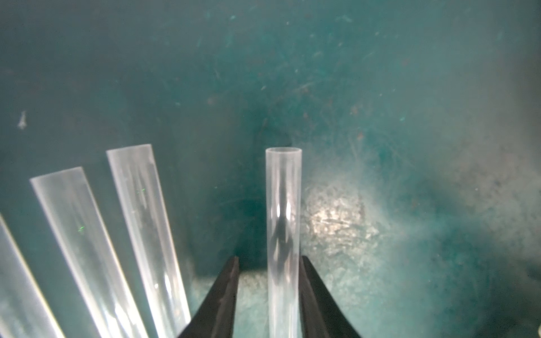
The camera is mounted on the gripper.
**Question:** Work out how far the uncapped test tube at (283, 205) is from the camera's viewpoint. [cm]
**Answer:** 8.7 centimeters

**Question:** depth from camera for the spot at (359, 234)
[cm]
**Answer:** 9.3 centimeters

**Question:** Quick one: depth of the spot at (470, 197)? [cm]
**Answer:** 9.2 centimeters

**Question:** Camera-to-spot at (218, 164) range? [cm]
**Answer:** 8.4 centimeters

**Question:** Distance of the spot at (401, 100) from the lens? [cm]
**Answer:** 8.2 centimeters

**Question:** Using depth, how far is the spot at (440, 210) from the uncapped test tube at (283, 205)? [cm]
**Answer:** 7.8 centimeters

